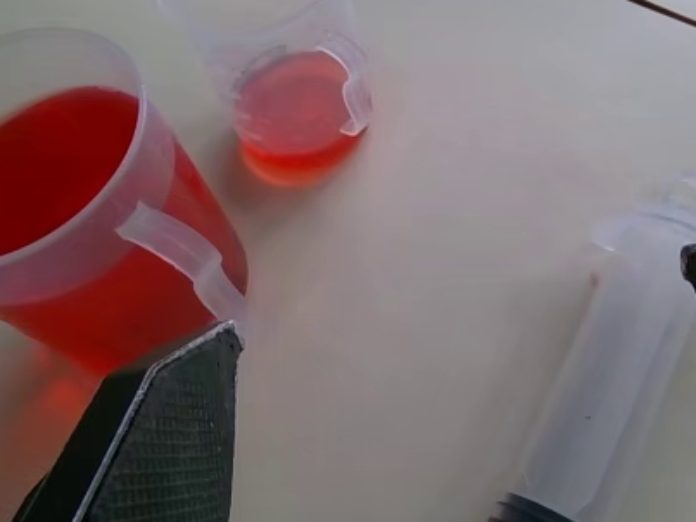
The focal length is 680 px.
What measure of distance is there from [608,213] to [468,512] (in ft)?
0.426

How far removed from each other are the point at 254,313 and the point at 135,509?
0.638ft

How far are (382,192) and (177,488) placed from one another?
0.218m

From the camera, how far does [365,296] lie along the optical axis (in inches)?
10.35

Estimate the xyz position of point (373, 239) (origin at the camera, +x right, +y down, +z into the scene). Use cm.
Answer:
(1.1, -0.9, 27.6)

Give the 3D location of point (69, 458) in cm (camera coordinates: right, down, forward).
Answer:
(-2.8, 2.0, 7.0)

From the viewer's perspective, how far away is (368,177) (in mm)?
291

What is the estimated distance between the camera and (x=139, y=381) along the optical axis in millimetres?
79

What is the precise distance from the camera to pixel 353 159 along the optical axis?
29.6 cm

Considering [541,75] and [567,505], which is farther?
[541,75]

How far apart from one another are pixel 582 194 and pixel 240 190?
0.469 ft

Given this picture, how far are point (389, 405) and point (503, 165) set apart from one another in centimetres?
11.4

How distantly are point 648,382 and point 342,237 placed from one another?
0.420ft

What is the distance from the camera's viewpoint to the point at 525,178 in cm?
28.0

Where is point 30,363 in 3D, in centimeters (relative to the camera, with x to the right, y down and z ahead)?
(-12.0, 3.9, 26.7)

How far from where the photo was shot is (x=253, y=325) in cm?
26.1

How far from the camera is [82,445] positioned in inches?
2.80

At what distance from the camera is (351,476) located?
22.7 centimetres

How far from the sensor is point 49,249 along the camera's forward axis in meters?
0.185
